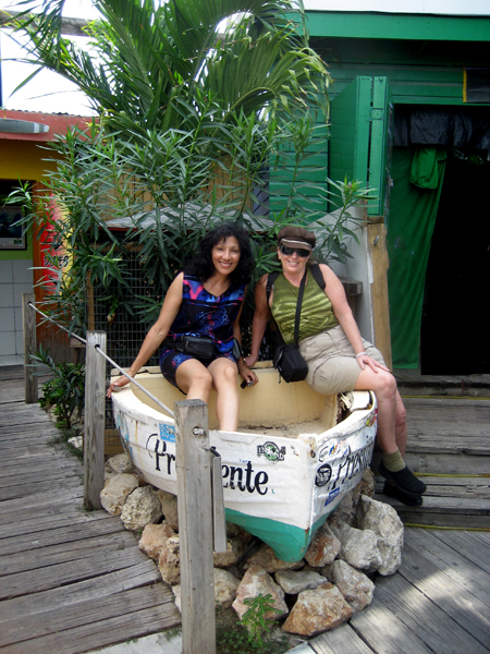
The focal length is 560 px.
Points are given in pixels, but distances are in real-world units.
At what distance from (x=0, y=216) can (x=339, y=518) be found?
6.88 m

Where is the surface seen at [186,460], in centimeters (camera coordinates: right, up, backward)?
(-21, -49, -207)

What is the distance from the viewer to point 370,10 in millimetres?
5008

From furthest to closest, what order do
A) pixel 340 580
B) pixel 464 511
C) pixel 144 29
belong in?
pixel 144 29 > pixel 464 511 > pixel 340 580

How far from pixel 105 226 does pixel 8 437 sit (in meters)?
2.12

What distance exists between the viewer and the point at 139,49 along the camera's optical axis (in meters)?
4.29

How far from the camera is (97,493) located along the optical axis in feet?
11.2

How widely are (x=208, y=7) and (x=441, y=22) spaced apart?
2254mm

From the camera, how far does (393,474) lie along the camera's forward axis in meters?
3.42

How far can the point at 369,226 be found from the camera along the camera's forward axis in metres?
4.21

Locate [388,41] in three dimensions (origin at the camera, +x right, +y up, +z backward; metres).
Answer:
(1.34, 2.67, -5.26)

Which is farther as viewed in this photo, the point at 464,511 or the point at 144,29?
the point at 144,29

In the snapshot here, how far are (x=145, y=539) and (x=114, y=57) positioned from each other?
3520 mm

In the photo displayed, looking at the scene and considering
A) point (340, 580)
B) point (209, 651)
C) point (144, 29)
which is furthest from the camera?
point (144, 29)

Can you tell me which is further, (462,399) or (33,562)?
(462,399)

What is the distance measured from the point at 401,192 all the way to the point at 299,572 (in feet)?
13.2

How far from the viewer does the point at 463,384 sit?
522 cm

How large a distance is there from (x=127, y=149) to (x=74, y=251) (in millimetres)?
1041

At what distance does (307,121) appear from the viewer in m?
3.94

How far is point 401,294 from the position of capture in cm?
569

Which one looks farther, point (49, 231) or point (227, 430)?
point (49, 231)

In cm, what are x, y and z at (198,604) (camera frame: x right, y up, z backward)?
(-17, -105, -212)

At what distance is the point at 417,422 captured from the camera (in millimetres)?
4441
